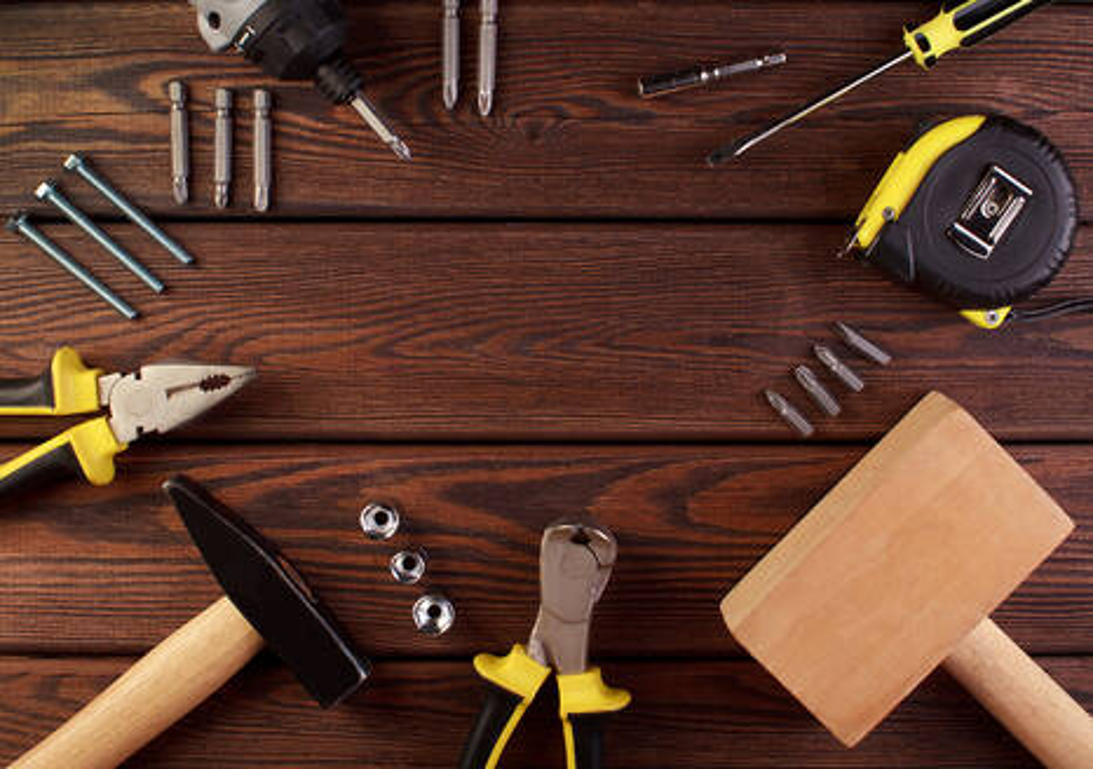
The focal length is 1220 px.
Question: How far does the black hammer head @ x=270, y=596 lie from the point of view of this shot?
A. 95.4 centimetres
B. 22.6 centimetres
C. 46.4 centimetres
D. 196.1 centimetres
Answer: C

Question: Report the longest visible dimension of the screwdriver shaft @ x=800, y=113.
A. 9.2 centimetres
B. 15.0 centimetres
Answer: A

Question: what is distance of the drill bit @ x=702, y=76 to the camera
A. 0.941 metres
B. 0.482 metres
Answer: B

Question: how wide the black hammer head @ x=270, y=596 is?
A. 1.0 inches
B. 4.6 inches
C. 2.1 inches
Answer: A

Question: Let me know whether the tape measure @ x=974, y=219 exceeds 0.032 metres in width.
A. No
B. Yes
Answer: B

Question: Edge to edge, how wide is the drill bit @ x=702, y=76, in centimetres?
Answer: 0.7 centimetres

